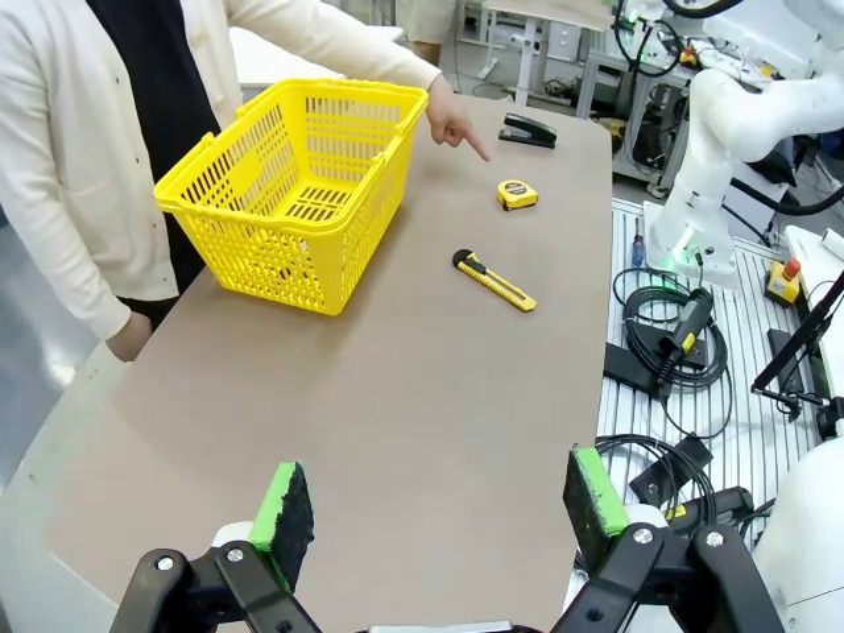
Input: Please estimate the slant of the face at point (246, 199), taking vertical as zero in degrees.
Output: 6 degrees
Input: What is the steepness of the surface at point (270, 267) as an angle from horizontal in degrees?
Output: 81 degrees
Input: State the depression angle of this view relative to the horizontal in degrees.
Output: 50 degrees
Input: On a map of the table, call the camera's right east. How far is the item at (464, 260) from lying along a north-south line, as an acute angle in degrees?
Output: 45 degrees
